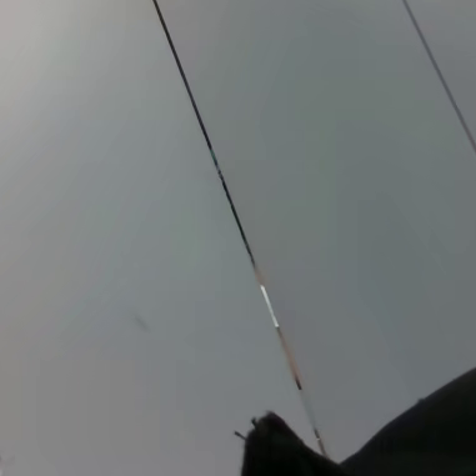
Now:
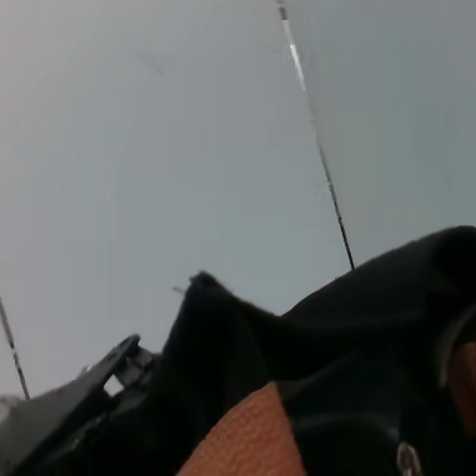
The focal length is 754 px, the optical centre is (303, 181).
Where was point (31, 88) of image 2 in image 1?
[10, 360]
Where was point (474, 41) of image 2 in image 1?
[448, 260]
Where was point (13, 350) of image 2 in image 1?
out of view
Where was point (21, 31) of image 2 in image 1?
[3, 305]
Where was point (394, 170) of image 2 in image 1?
[387, 408]
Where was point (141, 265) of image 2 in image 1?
out of view
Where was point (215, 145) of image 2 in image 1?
[198, 406]
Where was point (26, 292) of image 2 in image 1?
out of view
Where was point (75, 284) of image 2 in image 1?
out of view
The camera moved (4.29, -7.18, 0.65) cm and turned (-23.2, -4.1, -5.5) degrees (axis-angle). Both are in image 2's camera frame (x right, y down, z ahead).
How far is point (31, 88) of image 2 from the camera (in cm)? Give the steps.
Match in image 1: (10, 360)
Lens distortion: small
Corrected for the turn = (10, 360) rotated by (23.2, 4.1, 5.5) degrees = (72, 24)
Shift in y = 24 - 88 = -64 px
Pixels from centre = 24 - 181 = -157 px
Depth = (focal length * move down - pixels from centre * move ahead) / shift = (754 * (-7.18) - (-157) * 0.65) / (-64) = (-5413.72 - (-102.05)) / (-64) = -5311.67 / (-64) = 83.0 cm
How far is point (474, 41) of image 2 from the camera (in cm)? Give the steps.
Match in image 1: (448, 260)
Lens distortion: small
Corrected for the turn = (448, 260) rotated by (23.2, 4.1, 5.5) degrees = (519, -36)
Shift in y = -36 - 41 = -77 px
Pixels from centre = -36 - 181 = -217 px
Depth = (focal length * move down - pixels from centre * move ahead) / shift = (754 * (-7.18) - (-217) * 0.65) / (-77) = (-5413.72 - (-141.05)) / (-77) = -5272.67 / (-77) = 68.5 cm
